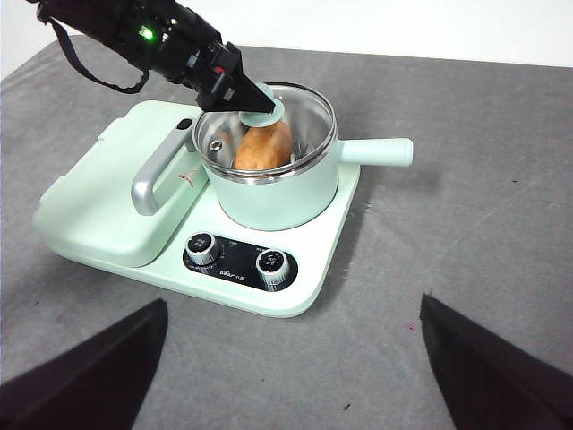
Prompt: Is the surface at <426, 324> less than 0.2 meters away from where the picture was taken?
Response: Yes

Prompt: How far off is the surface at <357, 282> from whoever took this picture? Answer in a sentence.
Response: The camera sees the surface at <357, 282> at a depth of 0.471 meters.

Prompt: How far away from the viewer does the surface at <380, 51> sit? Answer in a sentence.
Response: The surface at <380, 51> sits 0.783 meters from the camera.

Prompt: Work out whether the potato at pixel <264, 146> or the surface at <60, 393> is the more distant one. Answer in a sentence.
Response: Of the two, the potato at pixel <264, 146> and the surface at <60, 393>, the farther is the potato at pixel <264, 146>.

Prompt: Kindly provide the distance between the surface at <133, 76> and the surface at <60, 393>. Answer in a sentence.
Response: The surface at <133, 76> and the surface at <60, 393> are 0.863 meters apart.

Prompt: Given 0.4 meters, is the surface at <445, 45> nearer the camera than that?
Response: No

